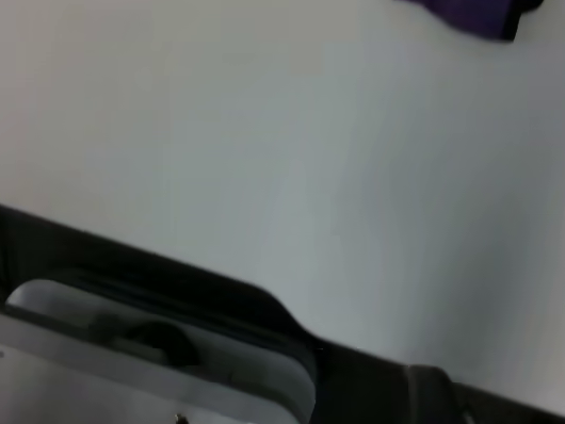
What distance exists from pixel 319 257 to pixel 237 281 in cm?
6.9

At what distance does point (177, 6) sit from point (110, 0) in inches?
1.99

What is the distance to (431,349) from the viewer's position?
49.3cm

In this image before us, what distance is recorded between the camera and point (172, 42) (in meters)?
0.49

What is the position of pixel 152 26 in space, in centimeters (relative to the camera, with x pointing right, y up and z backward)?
(-9.6, 13.8, -48.9)

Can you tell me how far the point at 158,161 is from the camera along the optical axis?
0.50 metres

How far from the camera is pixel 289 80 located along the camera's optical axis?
19.02 inches

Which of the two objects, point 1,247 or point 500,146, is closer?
point 500,146

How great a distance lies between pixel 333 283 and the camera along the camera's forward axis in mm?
495

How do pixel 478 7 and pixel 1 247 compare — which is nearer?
pixel 478 7

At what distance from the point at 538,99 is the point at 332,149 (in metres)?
0.15

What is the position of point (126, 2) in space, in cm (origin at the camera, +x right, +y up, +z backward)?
(-11.5, 15.5, -48.9)

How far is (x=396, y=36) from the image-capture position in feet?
1.55

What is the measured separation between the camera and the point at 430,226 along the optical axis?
0.48 meters

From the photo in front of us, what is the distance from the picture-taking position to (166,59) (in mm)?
490

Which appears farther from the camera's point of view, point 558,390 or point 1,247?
point 1,247

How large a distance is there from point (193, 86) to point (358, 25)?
12.9cm

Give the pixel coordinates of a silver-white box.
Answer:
[108,410]
